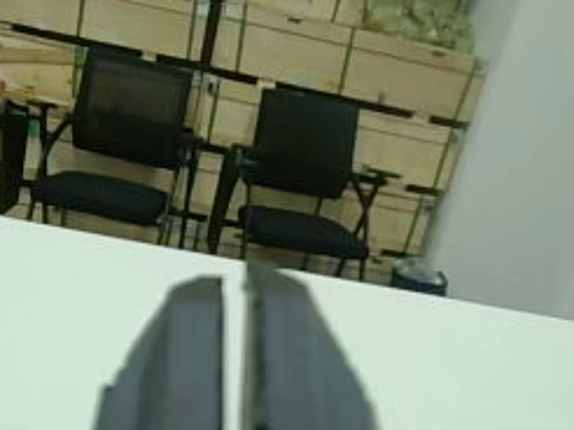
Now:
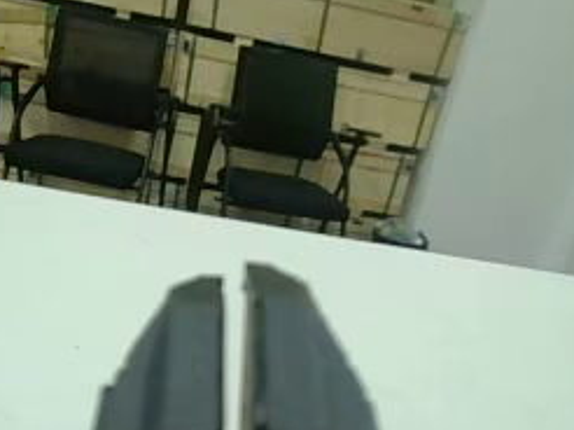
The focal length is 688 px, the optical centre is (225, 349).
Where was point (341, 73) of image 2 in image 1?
[362, 115]
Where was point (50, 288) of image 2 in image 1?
[79, 330]
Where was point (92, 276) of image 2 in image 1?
[120, 319]
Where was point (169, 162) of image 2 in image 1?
[191, 199]
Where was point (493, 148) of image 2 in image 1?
[512, 191]
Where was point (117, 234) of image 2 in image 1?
[144, 276]
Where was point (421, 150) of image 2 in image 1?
[440, 191]
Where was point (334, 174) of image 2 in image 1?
[354, 213]
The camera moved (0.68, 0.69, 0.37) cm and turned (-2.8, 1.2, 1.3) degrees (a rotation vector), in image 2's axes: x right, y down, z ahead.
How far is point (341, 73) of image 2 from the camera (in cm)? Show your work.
Match in image 1: (362, 115)
Lens distortion: small
With the camera's turn undone = (362, 115) rotated by (2.8, -1.2, -1.3) degrees = (344, 75)
Disparity in x = 344 - 341 = 3 px, too small to triangulate
Estimated depth ~ 232.5 cm
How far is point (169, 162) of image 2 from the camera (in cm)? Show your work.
Match in image 1: (191, 199)
Lens distortion: small
With the camera's turn undone = (191, 199) rotated by (2.8, -1.2, -1.3) degrees = (172, 164)
Disparity in x = 172 - 169 = 3 px, too small to triangulate
Estimated depth ~ 248.4 cm
